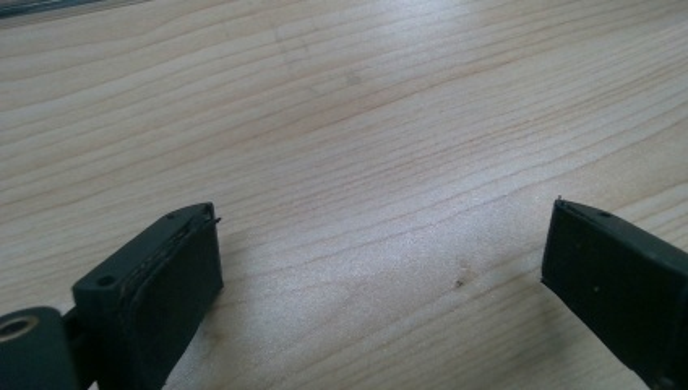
point (x=409, y=143) depth value: 0.122 m
point (x=411, y=316) depth value: 0.097 m
point (x=534, y=169) depth value: 0.118 m
point (x=670, y=226) depth value: 0.110 m
point (x=516, y=233) depth value: 0.108 m
